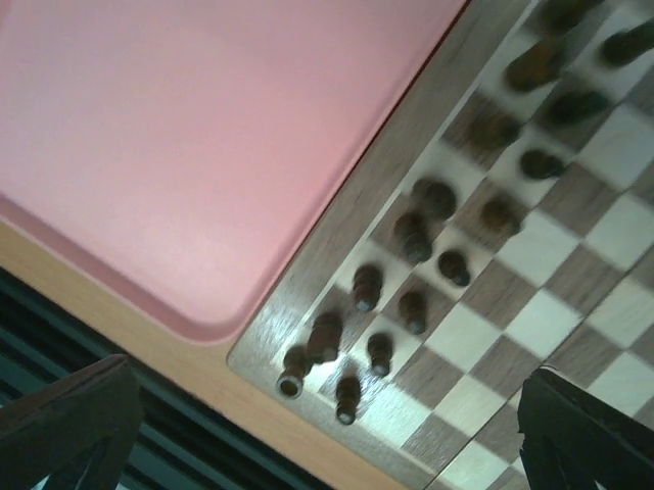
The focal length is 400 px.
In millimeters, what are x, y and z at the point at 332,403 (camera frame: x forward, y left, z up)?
(236, -3, -94)

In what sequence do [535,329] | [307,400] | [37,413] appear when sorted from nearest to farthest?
[37,413] < [535,329] < [307,400]

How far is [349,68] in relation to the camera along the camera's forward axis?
0.718ft

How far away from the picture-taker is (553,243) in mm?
205

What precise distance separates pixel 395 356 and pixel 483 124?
132 mm

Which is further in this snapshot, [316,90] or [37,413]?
[316,90]

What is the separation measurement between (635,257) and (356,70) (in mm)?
175

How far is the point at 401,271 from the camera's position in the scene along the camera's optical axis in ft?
0.71

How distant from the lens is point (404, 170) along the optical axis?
0.21 meters

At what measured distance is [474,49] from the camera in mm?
192

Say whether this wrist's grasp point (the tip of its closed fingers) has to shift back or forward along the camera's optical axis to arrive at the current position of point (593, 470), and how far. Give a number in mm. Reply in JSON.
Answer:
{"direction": "back", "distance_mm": 29}

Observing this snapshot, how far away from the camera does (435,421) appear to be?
0.23 m

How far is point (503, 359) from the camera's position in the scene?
0.721ft

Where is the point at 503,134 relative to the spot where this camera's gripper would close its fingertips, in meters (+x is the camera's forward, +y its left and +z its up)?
(0.066, -0.070, 0.079)

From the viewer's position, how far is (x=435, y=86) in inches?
7.75

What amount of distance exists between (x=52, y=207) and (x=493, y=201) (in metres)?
0.27

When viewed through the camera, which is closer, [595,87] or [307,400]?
[595,87]

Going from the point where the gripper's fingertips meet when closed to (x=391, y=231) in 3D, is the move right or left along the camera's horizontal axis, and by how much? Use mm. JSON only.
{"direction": "right", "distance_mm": 33}

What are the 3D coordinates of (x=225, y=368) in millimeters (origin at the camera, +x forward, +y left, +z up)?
(266, 68, -83)

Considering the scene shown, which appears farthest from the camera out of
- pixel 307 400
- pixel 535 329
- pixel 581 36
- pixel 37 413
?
pixel 307 400

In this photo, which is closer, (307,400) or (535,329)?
(535,329)

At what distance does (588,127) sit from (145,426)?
332mm

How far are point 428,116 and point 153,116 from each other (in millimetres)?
158

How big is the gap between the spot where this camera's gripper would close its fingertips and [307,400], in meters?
0.15

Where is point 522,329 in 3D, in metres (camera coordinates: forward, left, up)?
(0.215, -0.106, -0.046)

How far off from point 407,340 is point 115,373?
6.63 inches

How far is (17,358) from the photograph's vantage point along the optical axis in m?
0.28
